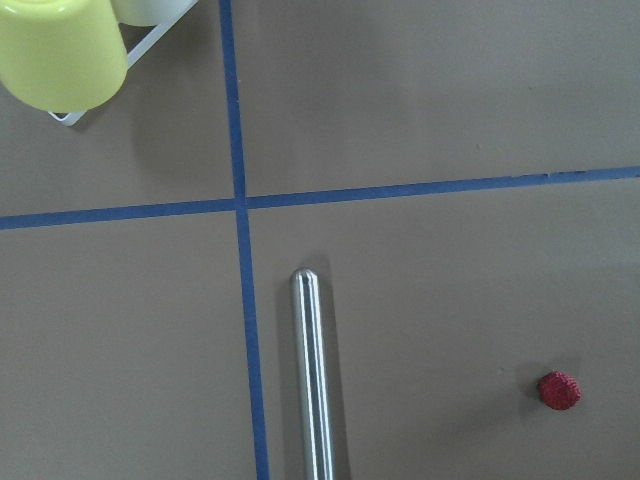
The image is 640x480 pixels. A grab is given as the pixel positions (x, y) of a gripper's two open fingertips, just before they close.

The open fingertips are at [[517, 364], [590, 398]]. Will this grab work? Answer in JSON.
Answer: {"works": true}

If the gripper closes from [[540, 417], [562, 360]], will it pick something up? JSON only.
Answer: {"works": true}

